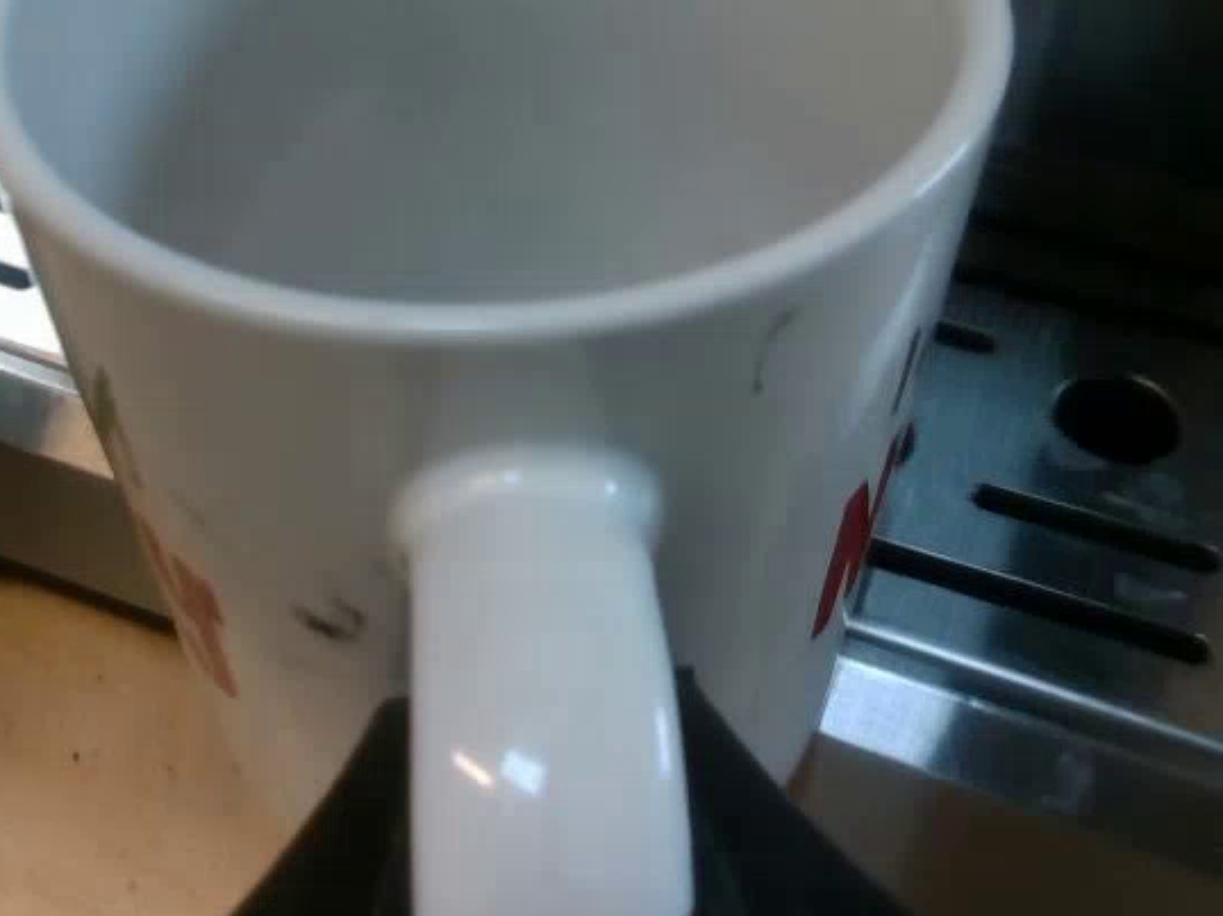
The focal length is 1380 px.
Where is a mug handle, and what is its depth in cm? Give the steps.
Location: (542, 680)
Opposite edges: (410, 730), (678, 718)
Span in the image = √((678 − 410)² + (730 − 718)²) = 268 px
Physical span ≈ 1.7 cm
Depth = focal length × physical span / span in the image = 1380 × 1.7 / 268 = 8.8 cm
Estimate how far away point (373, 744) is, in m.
0.089
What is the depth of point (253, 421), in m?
0.101
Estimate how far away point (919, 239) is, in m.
0.107
